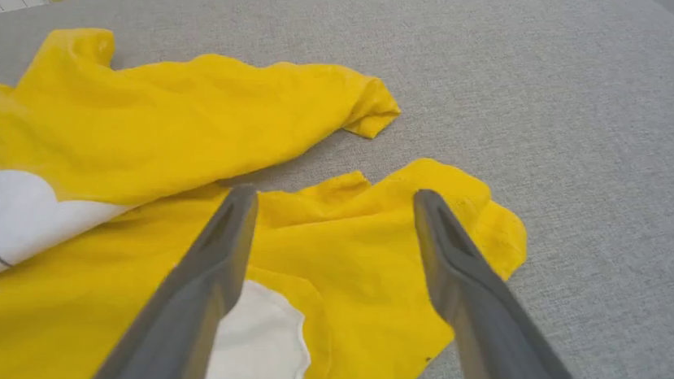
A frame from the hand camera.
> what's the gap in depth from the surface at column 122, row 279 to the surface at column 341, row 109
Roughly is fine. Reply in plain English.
The distance from the camera to the surface at column 341, row 109 exceeds that to the surface at column 122, row 279 by 0.05m.
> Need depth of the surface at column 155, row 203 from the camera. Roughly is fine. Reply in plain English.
The surface at column 155, row 203 sits 0.20m from the camera.
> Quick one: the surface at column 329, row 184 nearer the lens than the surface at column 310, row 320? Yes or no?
no
